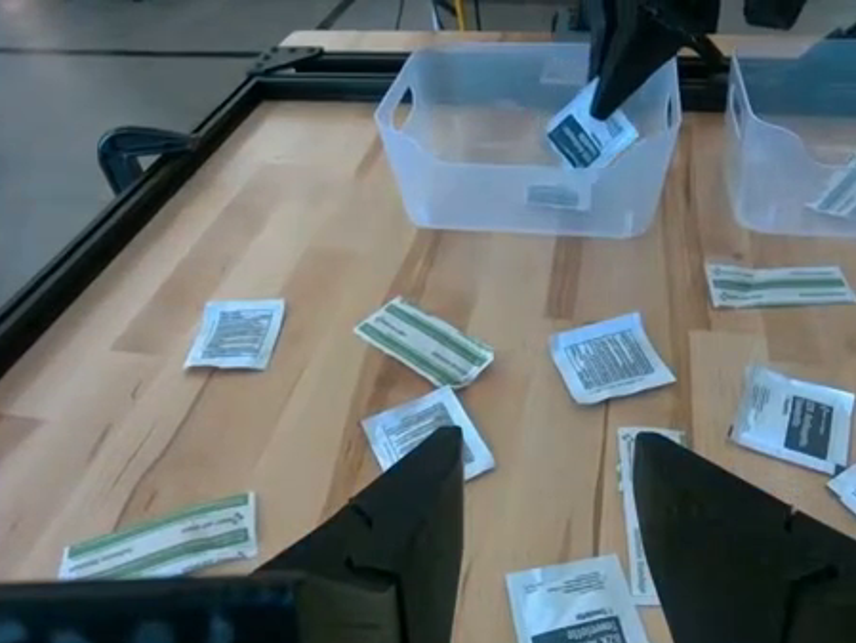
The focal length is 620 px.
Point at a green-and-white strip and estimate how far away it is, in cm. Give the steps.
Location: (199, 537)
Opposite edges: (60, 569), (255, 523)
Size in the image = √((255 - 60)² + (569 - 523)²) = 200 px
Actual size ≈ 9.0 cm
Distance from the camera = focal length · actual size / size in the image = 620 · 9.0 / 200 = 27.9 cm
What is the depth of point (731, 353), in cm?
35.0
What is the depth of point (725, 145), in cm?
49.9
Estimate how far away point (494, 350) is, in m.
0.36
